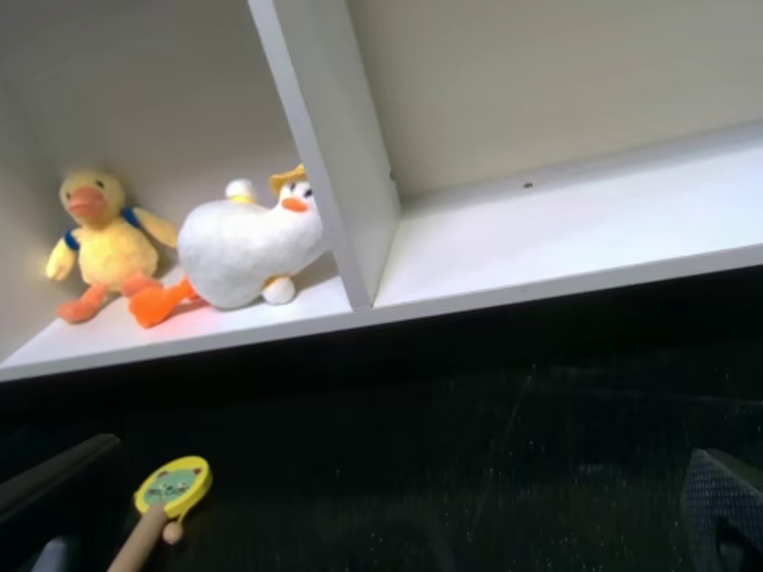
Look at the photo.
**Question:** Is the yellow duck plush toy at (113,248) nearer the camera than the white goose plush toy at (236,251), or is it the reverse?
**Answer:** the white goose plush toy

